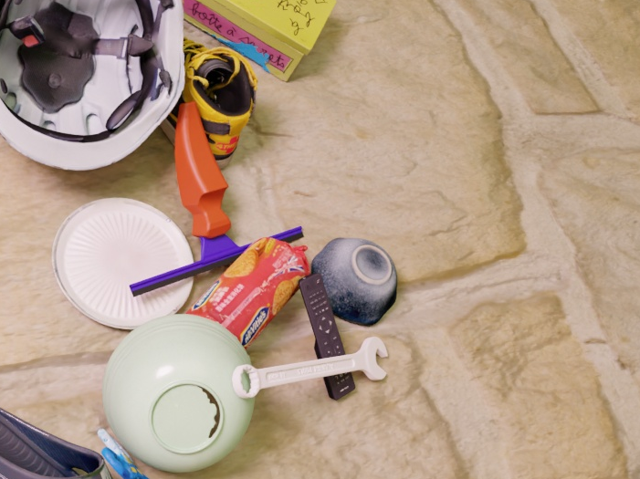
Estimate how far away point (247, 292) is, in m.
0.853
